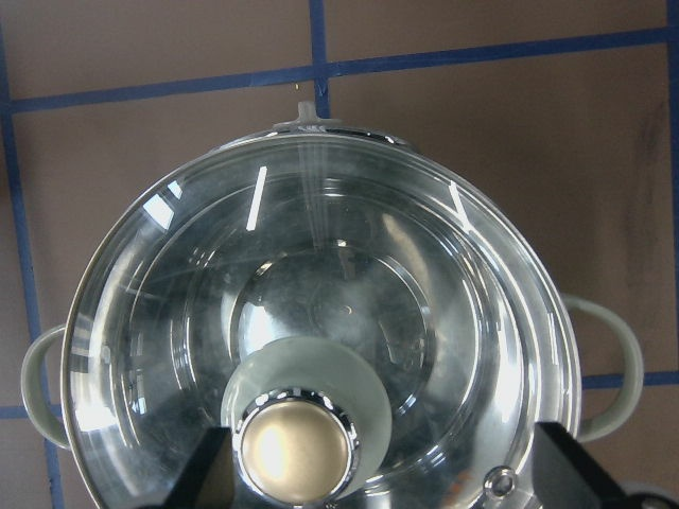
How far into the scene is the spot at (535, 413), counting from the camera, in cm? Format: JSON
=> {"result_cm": 23.0}
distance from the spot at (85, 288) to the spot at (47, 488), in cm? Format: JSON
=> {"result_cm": 26.7}
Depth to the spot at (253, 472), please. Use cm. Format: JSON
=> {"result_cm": 17.1}
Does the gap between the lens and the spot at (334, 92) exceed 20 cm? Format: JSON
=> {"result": true}
